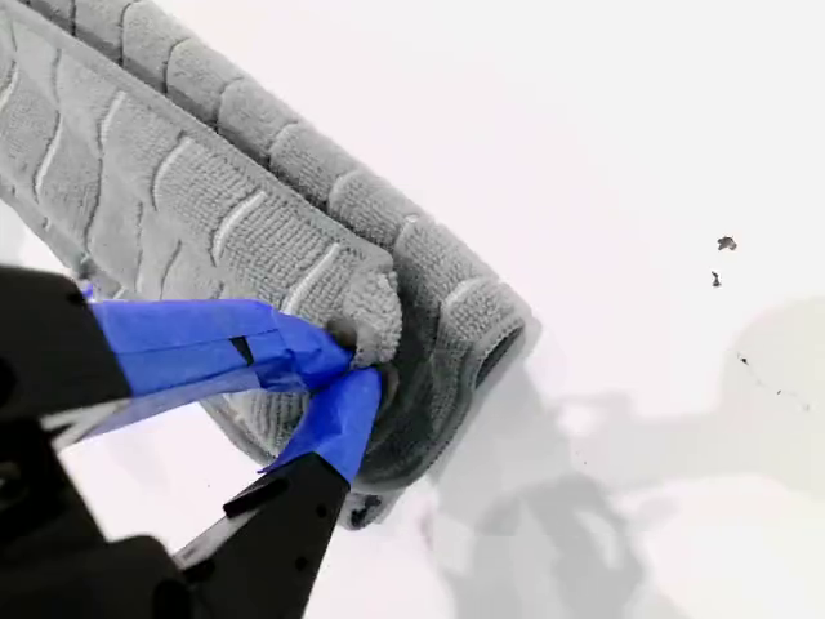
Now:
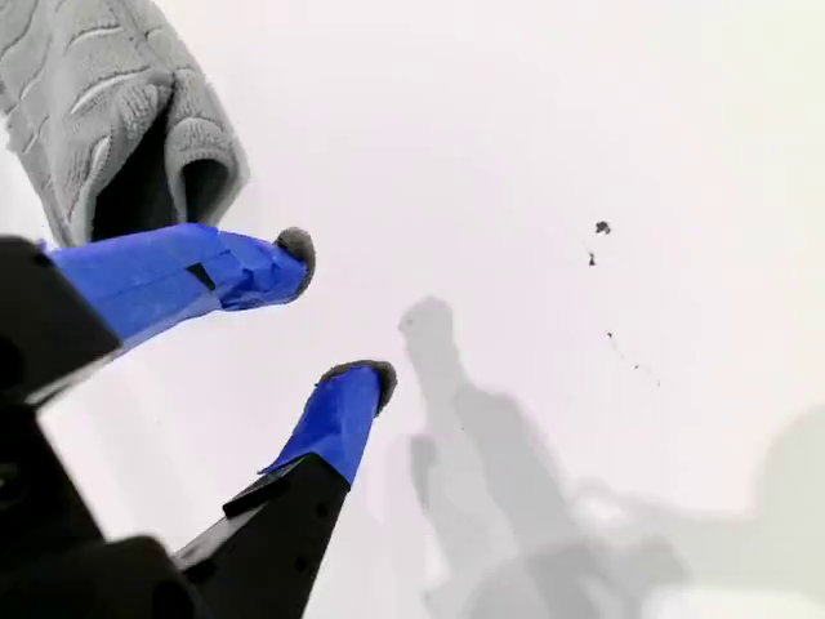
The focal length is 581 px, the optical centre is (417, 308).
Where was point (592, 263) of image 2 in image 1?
[716, 284]
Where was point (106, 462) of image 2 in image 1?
[157, 525]
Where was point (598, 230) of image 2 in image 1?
[721, 246]
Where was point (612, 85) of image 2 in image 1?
[716, 86]
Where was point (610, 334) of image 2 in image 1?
[744, 360]
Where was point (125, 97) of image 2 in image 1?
moved
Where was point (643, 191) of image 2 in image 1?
[765, 201]
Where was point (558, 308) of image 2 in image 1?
[676, 335]
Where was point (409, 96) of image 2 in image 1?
[463, 113]
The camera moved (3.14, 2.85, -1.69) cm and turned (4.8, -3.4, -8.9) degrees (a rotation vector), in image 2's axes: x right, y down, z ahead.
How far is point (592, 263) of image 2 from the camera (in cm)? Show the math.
Same point in image 1: (716, 284)
Lens distortion: small
With the camera's turn undone = (716, 284) rotated by (-4.8, 3.4, 8.9) degrees = (758, 384)
Disparity in x = 758 - 592 = 166 px
Pixels from centre = 758 - 417 = 341 px
Depth = (focal length × move right - pixels from centre × move ahead) / disparity = (581 × 3.14 - 341 × (-1.69)) / 166 = (1824.34 - (-576.29)) / 166 = 2400.63 / 166 = 14.5 cm
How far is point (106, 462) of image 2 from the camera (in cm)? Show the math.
Same point in image 1: (157, 525)
Lens distortion: small
With the camera's turn undone = (157, 525) rotated by (-4.8, 3.4, 8.9) degrees = (156, 534)
Disparity in y = 534 - 462 = 72 px
Pixels from centre = 534 - 308 = 226 px
Depth = (focal length × move down - pixels from centre × move ahead) / disparity = (581 × 2.85 - 226 × (-1.69)) / 72 = (1655.85 - (-381.94)) / 72 = 2037.79 / 72 = 28.3 cm
